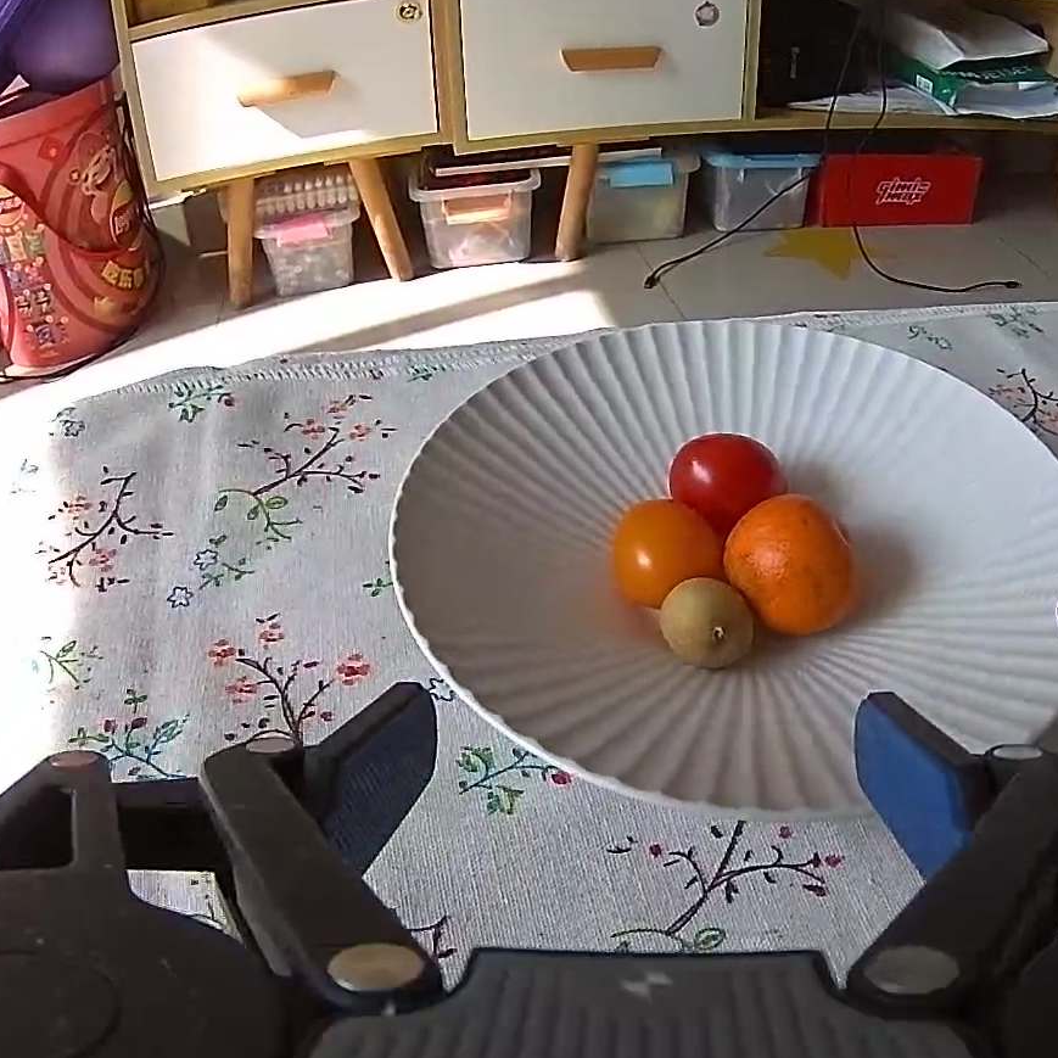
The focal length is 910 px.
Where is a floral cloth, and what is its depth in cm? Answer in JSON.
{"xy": [156, 577], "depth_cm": 27.8}
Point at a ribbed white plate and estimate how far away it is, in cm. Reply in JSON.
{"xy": [967, 527], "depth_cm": 27.6}
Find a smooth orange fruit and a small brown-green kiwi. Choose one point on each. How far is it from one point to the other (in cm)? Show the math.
Smooth orange fruit: at (791, 561), depth ≈ 24.5 cm
Small brown-green kiwi: at (704, 616), depth ≈ 24.1 cm
Gap across the image ≈ 2.8 cm
Depth gap = 24.5 - 24.1 = 0.4 cm
Straight-line distance = √(gap across the image² + depth gap²) = √(2.8² + 0.4²) = 2.8 cm
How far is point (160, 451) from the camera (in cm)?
31.6
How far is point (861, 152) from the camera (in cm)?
122.7
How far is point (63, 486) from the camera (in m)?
0.297
